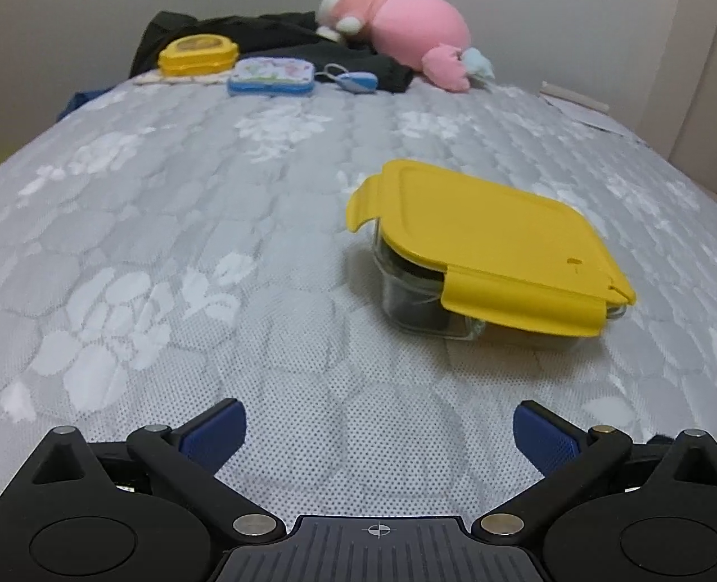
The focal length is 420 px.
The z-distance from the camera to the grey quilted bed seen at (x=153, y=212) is 36 centimetres.
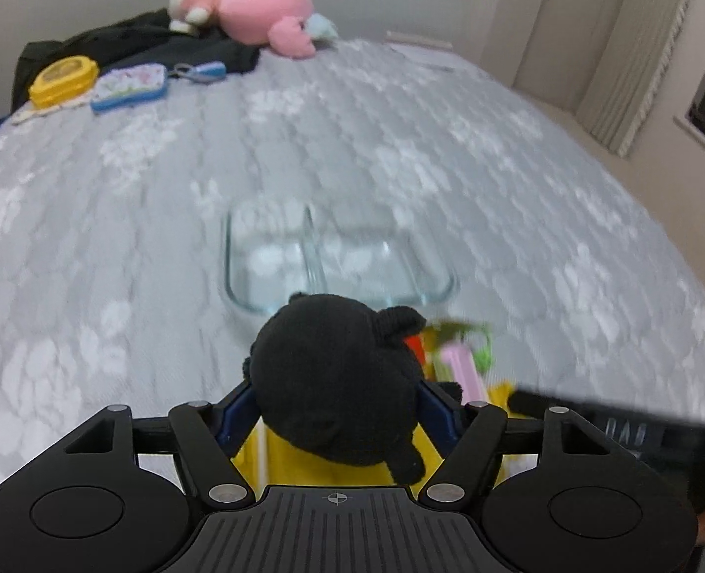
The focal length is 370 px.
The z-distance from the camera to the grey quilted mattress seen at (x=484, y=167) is 57 centimetres.
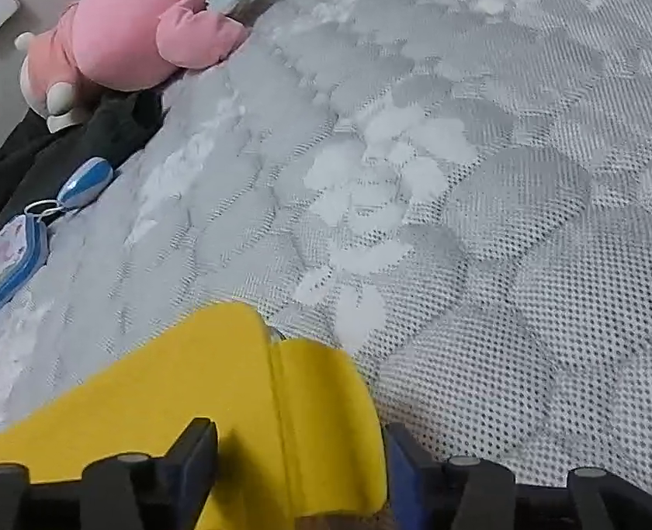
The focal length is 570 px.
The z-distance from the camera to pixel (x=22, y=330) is 52 centimetres.
